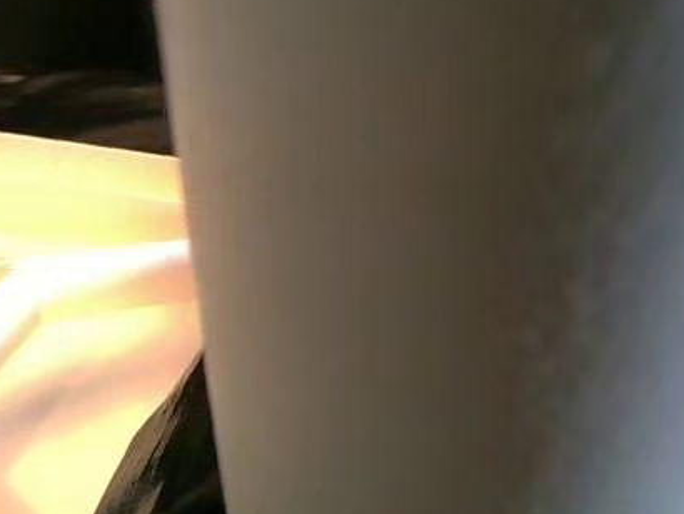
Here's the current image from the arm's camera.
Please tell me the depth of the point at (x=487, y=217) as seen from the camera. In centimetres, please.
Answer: 4.9 cm.
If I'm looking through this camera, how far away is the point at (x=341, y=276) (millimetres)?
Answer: 54 mm.
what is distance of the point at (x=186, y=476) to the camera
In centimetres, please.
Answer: 6.6 cm.
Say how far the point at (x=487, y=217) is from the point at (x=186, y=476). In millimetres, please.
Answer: 39 mm.
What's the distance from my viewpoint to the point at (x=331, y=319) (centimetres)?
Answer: 5.6 cm.
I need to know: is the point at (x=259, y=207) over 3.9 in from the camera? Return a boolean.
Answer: False
